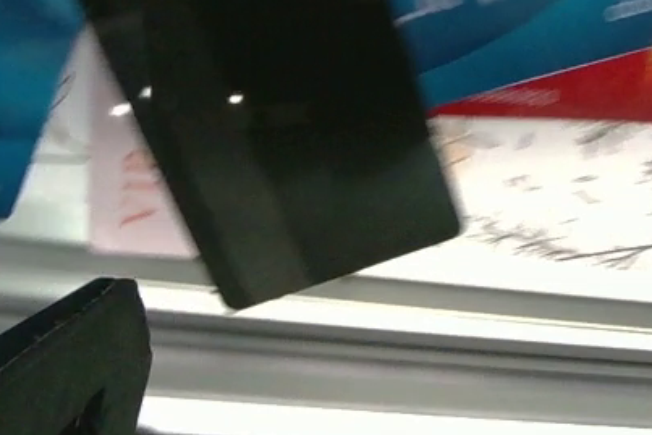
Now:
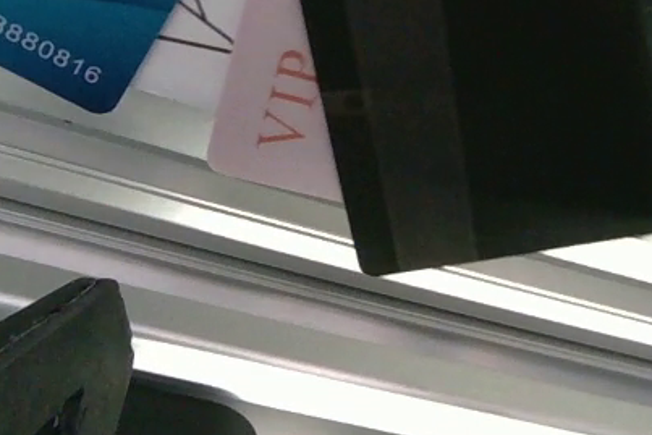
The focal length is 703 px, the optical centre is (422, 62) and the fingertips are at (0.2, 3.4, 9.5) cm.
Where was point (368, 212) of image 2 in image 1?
[216, 258]
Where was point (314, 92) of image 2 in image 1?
[157, 176]
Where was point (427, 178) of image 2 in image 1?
[256, 225]
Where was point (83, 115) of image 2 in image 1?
out of view
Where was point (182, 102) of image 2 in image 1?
[62, 204]
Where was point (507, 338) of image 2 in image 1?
[403, 355]
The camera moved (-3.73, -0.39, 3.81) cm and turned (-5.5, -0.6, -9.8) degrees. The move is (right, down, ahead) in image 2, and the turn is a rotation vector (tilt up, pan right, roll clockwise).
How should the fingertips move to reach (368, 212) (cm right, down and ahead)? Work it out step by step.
Same point in image 1: (216, 258)
Lens distortion: small
Corrected for the turn = (216, 258) rotated by (5.5, 0.6, 9.8) degrees = (204, 151)
Disparity in x = 204 - 368 = -164 px
Pixels from centre = 204 - 422 = -218 px
Depth = (focal length * move right - pixels from centre * move ahead) / disparity = (703 * (-3.73) - (-218) * 3.81) / (-164) = (-2622.19 - (-830.58)) / (-164) = -1791.61 / (-164) = 10.9 cm
Right of the camera = (x - centre x) * depth / focal length = (368 - 422) * 10.9 / 703 = -0.8 cm
Down from the camera = (y - centre y) * depth / focal length = (212 - 62) * 10.9 / 703 = 2.3 cm
From the fingertips = (right, down, depth) - fingertips = (-0.8, 2.3, 10.9) - (0.2, 3.4, 9.5) = (-1.0, -1.1, 1.4) cm
Between the fingers? no
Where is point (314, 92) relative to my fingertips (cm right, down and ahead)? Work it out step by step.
Same point in image 1: (157, 176)
Lens distortion: small
Corrected for the turn = (157, 176) rotated by (5.5, 0.6, 9.8) degrees = (158, 62)
Disparity in x = 158 - 314 = -156 px
Pixels from centre = 158 - 422 = -264 px
Depth = (focal length * move right - pixels from centre * move ahead) / disparity = (703 * (-3.73) - (-264) * 3.81) / (-156) = (-2622.19 - (-1005.84)) / (-156) = -1616.35 / (-156) = 10.4 cm
Right of the camera = (x - centre x) * depth / focal length = (314 - 422) * 10.4 / 703 = -1.6 cm
Down from the camera = (y - centre y) * depth / focal length = (92 - 62) * 10.4 / 703 = 0.4 cm
From the fingertips = (right, down, depth) - fingertips = (-1.6, 0.4, 10.4) - (0.2, 3.4, 9.5) = (-1.8, -3.0, 0.9) cm
Between the fingers? no
